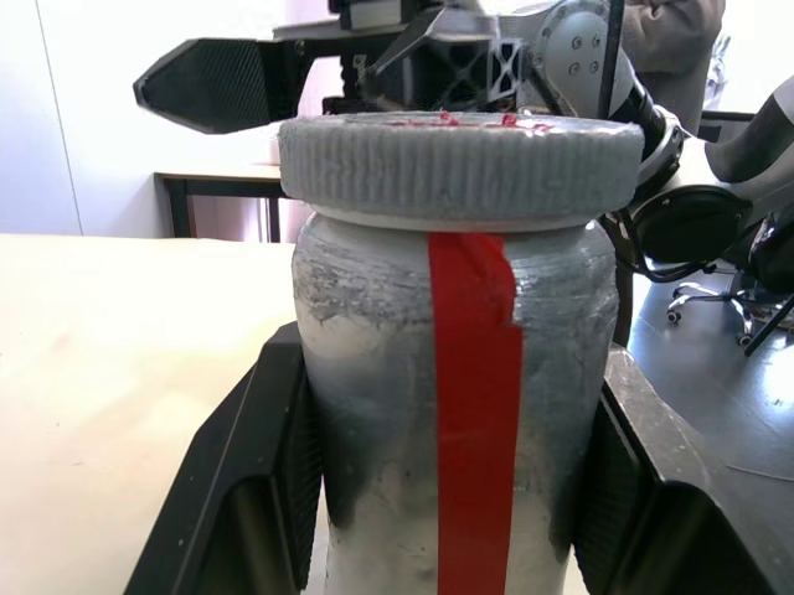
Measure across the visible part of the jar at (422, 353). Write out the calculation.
Physical size ≈ 4.2 cm
Opposite edges: (304, 353), (606, 353)
Size in the image = 606 - 304 = 302 px
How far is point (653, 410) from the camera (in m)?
0.066
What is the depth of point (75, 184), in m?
0.920
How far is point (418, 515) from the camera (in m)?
0.067
